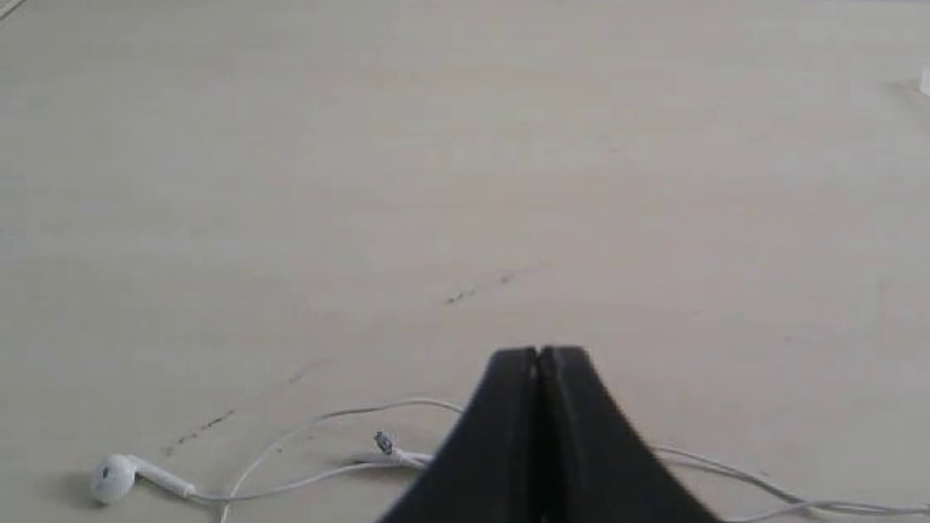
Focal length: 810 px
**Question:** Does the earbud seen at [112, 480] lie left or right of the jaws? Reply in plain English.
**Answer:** For alignment with the earbud seen at [112, 480], the direction of travel is left.

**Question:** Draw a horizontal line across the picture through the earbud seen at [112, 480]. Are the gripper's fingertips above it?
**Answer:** Yes.

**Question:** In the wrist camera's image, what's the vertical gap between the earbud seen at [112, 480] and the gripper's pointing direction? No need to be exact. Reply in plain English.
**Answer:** The up/down move of the end effector in its own frame that lines it up with the earbud seen at [112, 480] is 13 centimeters down.

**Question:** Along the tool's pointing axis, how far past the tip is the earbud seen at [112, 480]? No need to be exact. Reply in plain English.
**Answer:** The earbud seen at [112, 480] lies ahead of the gripper tips, along the gripper axis, by 14 centimeters.

